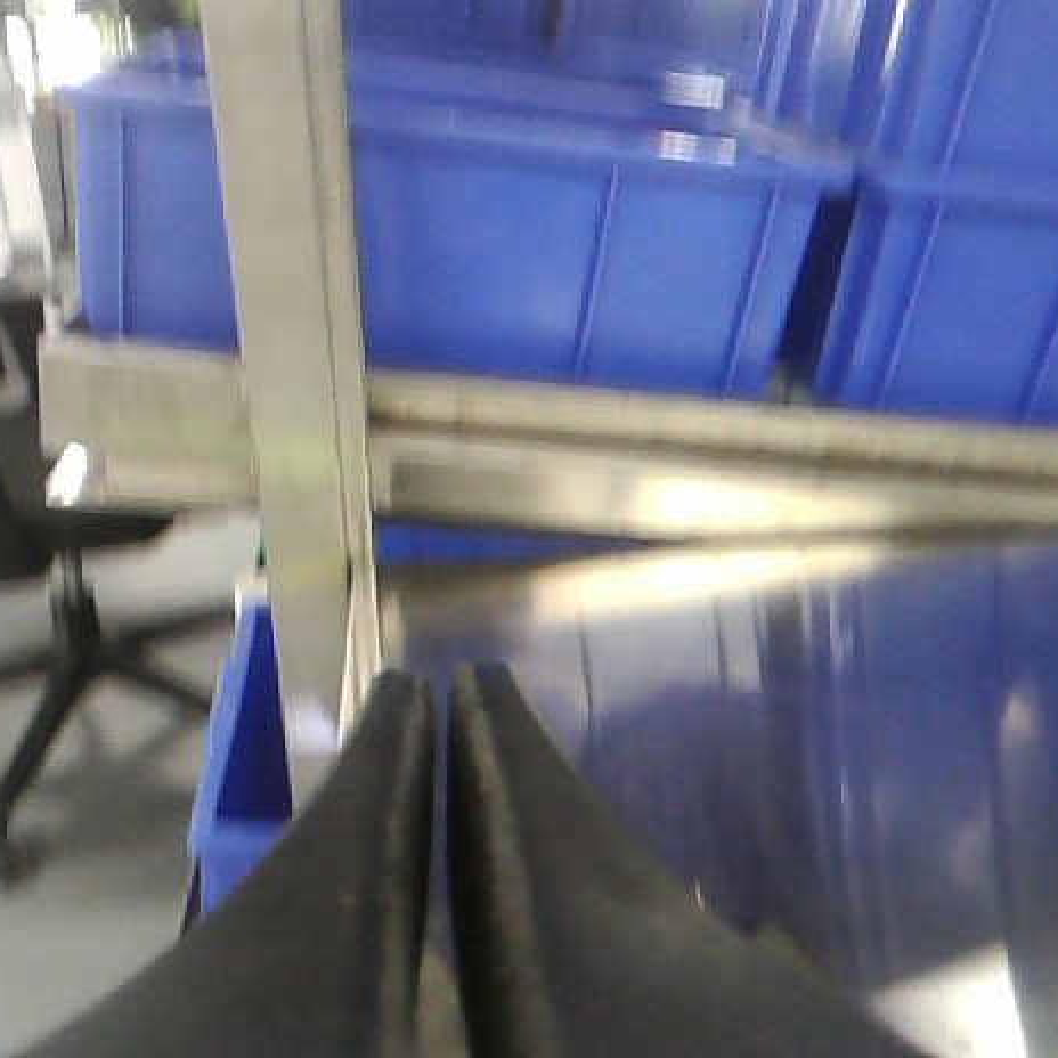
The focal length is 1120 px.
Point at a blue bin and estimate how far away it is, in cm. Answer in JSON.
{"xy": [995, 299], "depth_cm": 70.1}
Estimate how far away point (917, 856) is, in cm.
43.7
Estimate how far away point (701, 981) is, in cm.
6.4
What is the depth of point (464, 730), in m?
0.10
